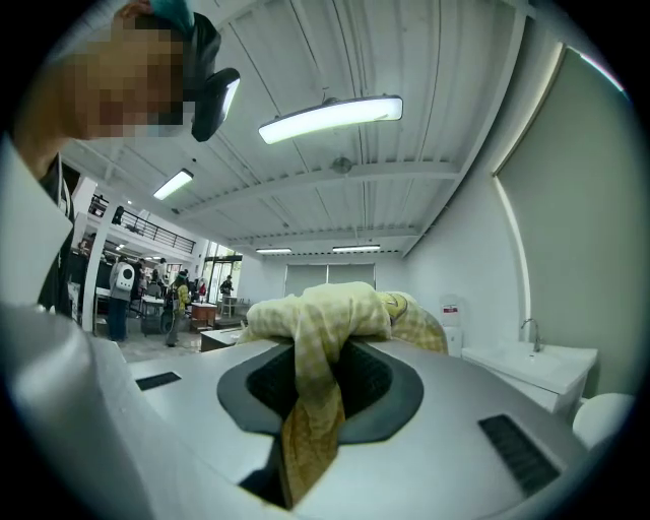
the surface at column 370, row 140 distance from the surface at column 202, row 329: 515 centimetres
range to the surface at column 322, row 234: 377 centimetres
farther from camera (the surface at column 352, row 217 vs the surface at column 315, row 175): the surface at column 352, row 217
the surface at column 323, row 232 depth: 378 centimetres
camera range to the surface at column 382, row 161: 169 centimetres
